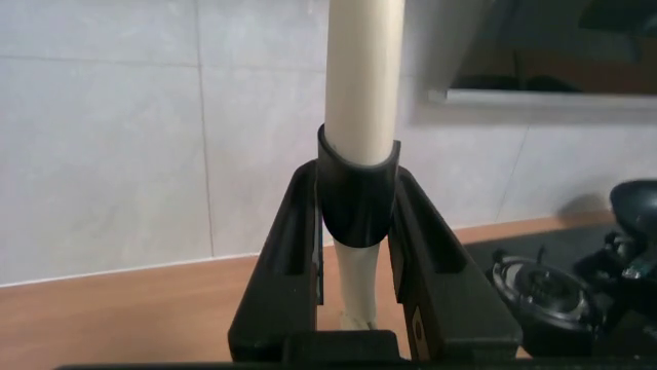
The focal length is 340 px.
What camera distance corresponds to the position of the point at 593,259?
0.769 m

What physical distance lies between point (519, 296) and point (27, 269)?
922 mm

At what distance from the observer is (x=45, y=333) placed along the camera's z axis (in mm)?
493

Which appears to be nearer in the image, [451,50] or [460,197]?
[451,50]

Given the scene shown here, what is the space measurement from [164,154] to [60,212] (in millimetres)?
209

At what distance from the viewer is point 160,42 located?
52.4cm

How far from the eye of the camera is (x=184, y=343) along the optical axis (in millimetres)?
507

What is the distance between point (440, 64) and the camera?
686 mm

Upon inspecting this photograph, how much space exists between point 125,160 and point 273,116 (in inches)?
10.76

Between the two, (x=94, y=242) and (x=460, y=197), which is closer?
(x=94, y=242)

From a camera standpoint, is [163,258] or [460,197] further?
[460,197]

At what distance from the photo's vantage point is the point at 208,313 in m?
0.562

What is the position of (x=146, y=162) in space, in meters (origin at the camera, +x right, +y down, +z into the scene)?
(-0.324, -0.045, 0.600)

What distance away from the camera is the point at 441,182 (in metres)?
0.790

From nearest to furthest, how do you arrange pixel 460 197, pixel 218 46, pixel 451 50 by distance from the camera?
pixel 218 46
pixel 451 50
pixel 460 197

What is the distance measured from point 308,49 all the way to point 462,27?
0.323 m

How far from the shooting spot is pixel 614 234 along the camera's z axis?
0.837 meters

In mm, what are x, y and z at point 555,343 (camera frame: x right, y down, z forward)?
(388, 263, 554)

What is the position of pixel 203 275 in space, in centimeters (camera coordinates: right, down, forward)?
(-23.6, 17.0, 64.4)

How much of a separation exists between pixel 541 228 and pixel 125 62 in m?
0.994

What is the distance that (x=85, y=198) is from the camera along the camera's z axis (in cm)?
59.4

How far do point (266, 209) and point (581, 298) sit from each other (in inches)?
25.71

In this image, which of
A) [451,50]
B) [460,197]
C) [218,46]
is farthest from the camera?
[460,197]
